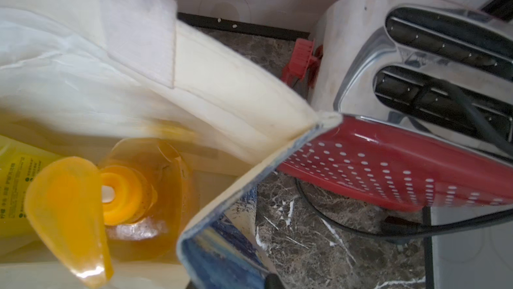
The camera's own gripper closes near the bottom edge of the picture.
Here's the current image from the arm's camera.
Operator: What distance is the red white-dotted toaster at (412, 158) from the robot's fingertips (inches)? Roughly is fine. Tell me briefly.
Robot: 8 inches away.
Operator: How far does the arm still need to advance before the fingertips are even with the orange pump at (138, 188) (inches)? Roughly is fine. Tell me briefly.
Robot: The orange pump at (138, 188): 2 inches.
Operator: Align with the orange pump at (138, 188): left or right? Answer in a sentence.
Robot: I'd say left.
